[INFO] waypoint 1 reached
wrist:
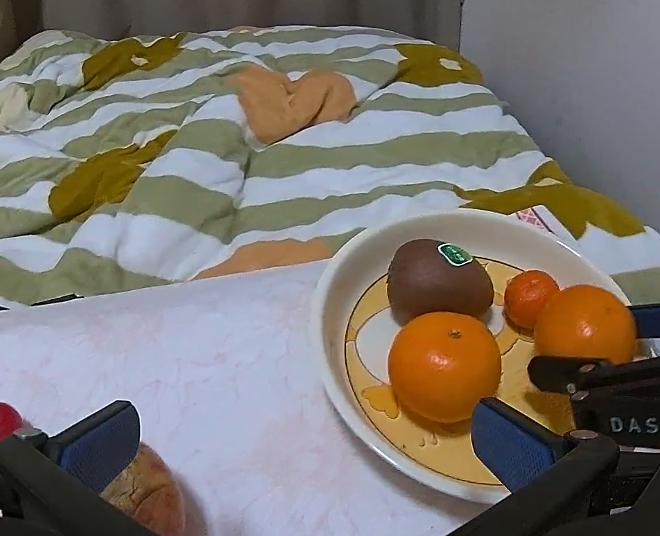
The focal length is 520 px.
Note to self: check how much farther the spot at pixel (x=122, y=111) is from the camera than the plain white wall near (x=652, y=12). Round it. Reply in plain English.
Looks like 18 cm.
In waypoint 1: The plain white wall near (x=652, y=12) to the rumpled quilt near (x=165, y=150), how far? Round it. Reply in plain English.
Somewhere around 79 cm.
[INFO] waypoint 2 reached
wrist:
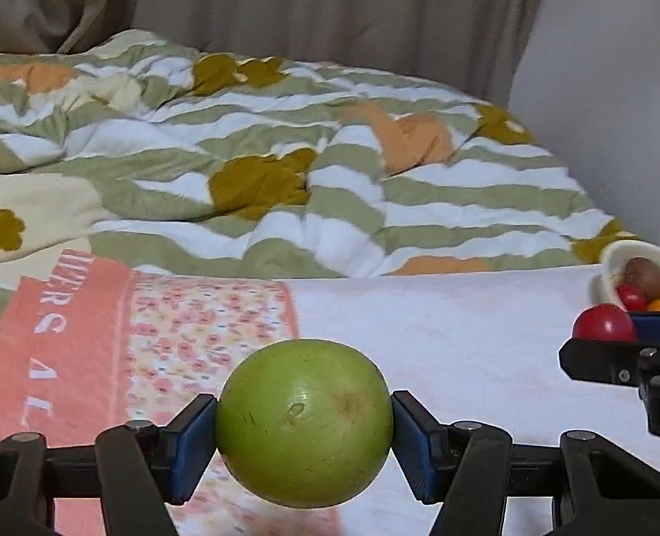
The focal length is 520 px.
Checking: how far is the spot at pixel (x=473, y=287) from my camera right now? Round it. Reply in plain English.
41 cm.
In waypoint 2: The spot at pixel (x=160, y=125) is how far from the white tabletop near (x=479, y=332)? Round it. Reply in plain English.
About 73 cm apart.
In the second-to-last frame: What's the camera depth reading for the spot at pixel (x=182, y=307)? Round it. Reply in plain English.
Approximately 32 cm.
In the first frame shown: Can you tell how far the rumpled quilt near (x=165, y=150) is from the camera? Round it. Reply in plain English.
69 cm from the camera.
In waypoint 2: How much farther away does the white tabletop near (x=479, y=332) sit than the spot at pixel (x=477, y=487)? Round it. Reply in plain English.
By about 29 cm.
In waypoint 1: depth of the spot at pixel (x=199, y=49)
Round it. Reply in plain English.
Somewhere near 99 cm.
